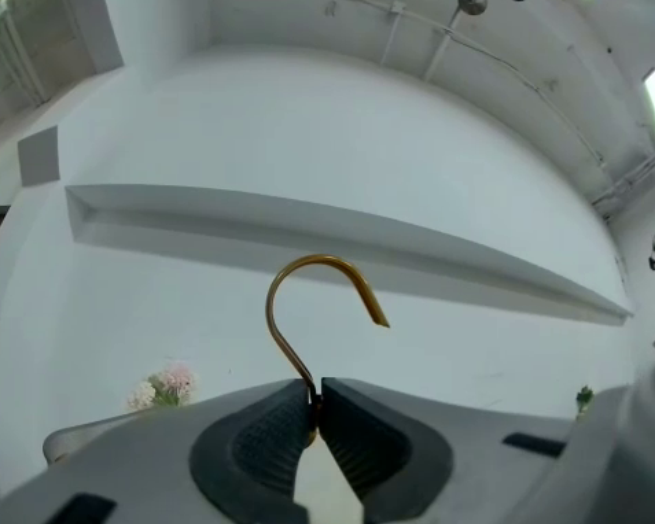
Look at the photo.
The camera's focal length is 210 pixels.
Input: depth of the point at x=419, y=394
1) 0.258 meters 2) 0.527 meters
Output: 2
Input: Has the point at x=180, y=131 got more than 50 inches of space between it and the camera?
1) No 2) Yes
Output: 1
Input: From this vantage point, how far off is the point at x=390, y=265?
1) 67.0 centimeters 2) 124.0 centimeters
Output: 1
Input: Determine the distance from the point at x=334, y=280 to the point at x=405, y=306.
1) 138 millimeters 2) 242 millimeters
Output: 2
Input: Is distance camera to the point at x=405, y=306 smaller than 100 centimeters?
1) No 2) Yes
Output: 2
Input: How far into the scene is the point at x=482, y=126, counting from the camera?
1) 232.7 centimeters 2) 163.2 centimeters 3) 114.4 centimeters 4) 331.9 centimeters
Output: 3
